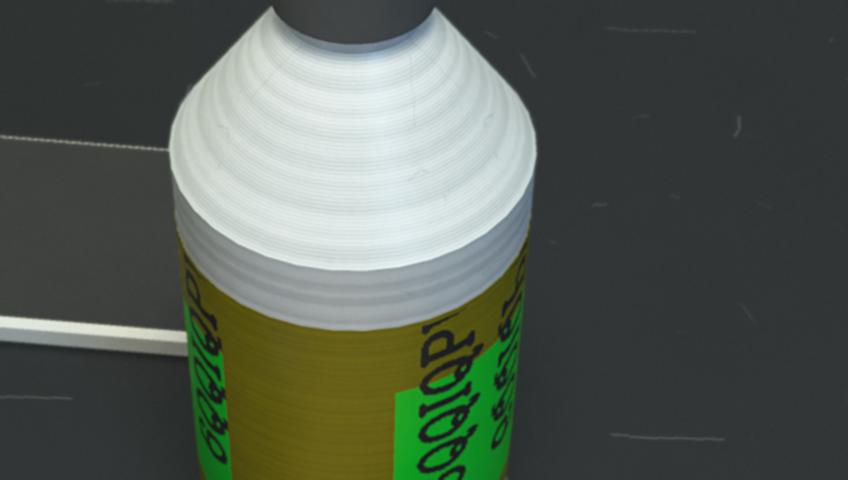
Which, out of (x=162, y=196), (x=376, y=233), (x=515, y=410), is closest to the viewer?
(x=376, y=233)

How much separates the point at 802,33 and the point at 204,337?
263 millimetres

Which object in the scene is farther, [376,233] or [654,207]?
[654,207]

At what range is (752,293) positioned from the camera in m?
0.48

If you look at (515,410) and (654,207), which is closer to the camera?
(515,410)

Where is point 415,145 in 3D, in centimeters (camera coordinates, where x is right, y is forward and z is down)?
(-0.2, 32.8, -1.7)

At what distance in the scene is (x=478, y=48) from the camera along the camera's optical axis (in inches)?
21.62

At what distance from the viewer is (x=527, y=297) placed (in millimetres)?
477

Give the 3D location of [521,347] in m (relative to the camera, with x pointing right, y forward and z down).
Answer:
(0.024, 0.465, 0.027)

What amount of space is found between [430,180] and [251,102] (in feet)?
0.11

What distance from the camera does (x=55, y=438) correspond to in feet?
1.44

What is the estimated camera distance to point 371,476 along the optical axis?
370 millimetres

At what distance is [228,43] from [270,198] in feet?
0.74

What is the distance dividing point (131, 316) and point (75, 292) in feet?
0.06

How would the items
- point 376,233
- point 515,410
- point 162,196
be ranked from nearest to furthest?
point 376,233
point 515,410
point 162,196

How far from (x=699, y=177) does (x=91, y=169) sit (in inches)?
6.52

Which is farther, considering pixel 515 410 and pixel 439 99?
pixel 515 410

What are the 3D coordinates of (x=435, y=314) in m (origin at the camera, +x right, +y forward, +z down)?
(0.002, 0.342, 0.014)

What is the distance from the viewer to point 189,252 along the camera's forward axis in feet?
1.15

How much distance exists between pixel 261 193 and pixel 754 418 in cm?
17.0

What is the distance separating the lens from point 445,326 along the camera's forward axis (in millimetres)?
346

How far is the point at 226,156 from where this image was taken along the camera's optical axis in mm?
334

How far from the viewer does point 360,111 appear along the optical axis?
1.063ft
